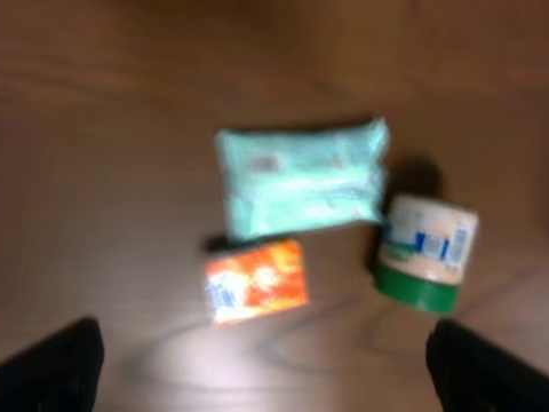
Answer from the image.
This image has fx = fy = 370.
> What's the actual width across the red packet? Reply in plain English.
Around 5.2 centimeters across.
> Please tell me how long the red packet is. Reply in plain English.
around 7.5 centimeters
